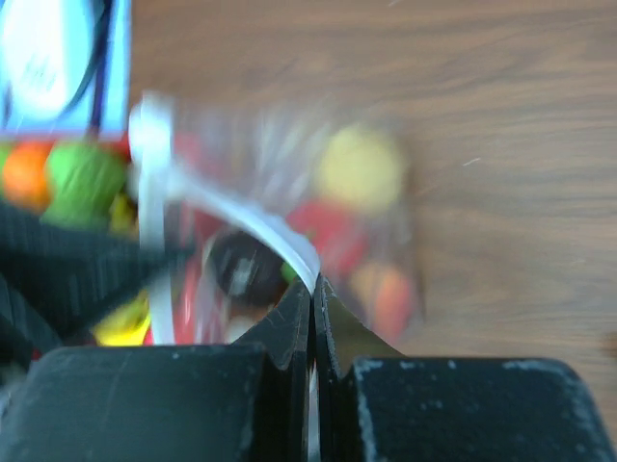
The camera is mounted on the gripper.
> If a hand at the photo's centre reaches for the orange at (24,182), does it go right or left?
Left.
> To avoid crossing, the arm entering from the image's left edge should take which object, the pale yellow-green fruit at (361,168) or the orange at (24,182)?
The orange.
